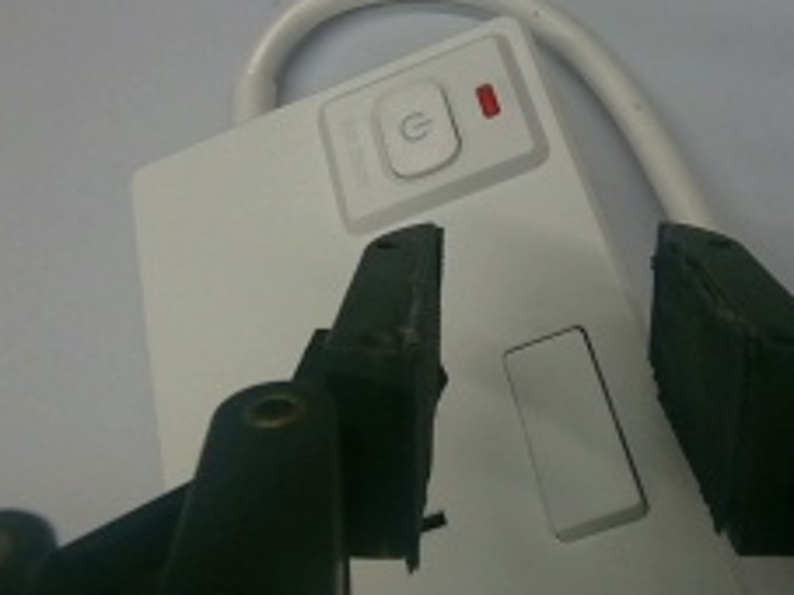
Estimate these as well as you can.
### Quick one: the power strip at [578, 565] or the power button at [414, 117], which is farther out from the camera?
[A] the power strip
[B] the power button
[B] the power button

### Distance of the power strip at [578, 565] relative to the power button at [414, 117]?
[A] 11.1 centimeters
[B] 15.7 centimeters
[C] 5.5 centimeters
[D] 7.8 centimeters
[D] 7.8 centimeters

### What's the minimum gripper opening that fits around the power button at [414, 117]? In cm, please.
1.3 centimeters

